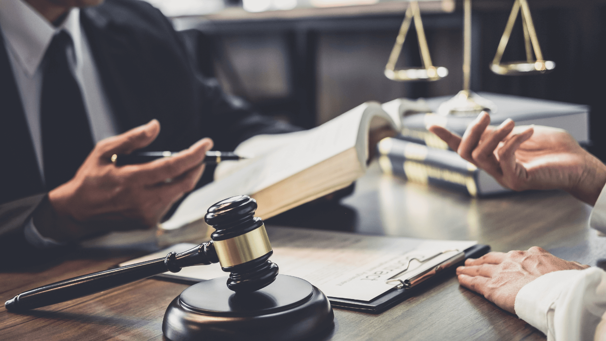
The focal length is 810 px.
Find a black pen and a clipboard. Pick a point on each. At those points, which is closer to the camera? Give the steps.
Black pen: pixel (157, 155), depth ≈ 93.2 cm
Clipboard: pixel (412, 286), depth ≈ 70.5 cm
Comparison: 70.5 < 93.2
Closer: clipboard
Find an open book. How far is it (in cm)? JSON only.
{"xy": [293, 165], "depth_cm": 87.9}
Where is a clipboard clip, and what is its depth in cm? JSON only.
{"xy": [425, 271], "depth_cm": 72.1}
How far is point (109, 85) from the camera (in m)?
1.324
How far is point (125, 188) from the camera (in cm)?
90.8
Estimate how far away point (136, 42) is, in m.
1.390
